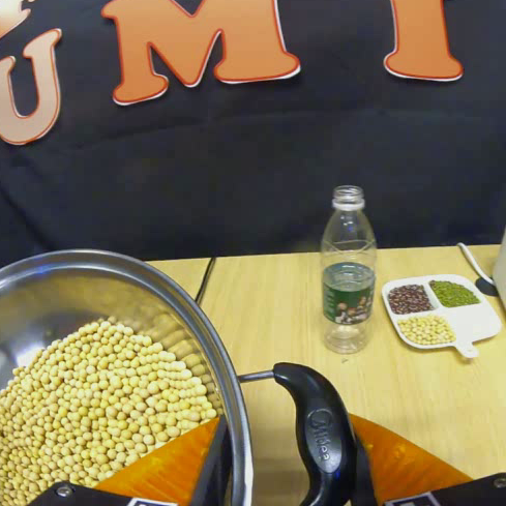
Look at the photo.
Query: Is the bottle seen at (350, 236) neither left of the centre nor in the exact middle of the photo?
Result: yes
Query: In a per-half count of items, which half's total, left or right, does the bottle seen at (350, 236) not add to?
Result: left
